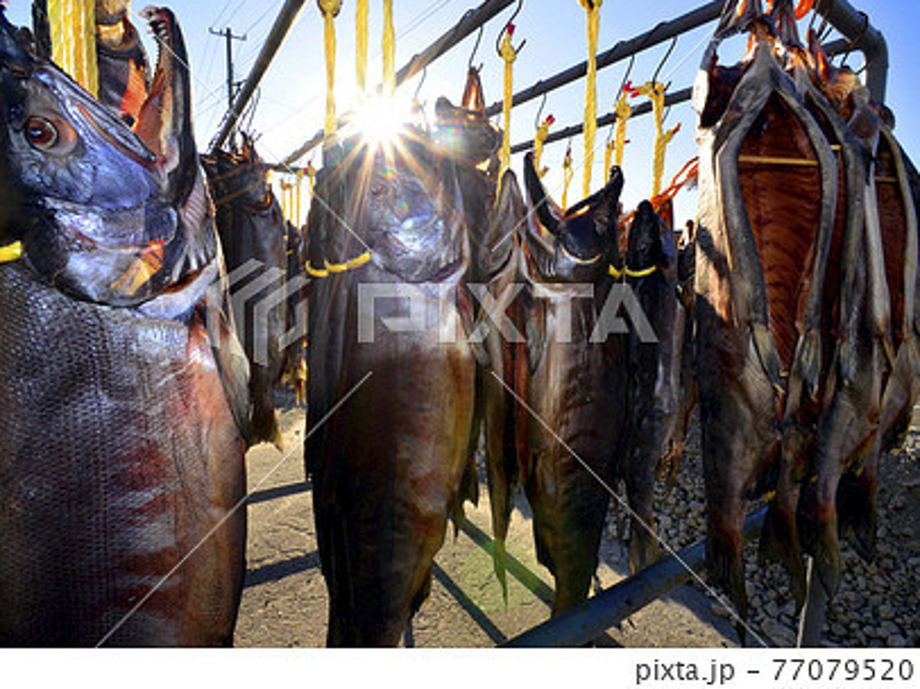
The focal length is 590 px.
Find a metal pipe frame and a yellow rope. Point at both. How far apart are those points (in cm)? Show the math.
Metal pipe frame: pixel (624, 597), depth ~ 65.7 cm
Yellow rope: pixel (590, 118), depth ~ 68.7 cm
Difference across the image ~ 54.3 cm
Depth difference = 68.7 - 65.7 = 3.0 cm
Distance = sqrt(difference across the image**2 + depth difference**2) = sqrt(54.3**2 + 3.0**2) = 54.4 cm
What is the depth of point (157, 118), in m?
0.47
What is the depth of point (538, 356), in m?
0.65
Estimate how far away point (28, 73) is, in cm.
42.7
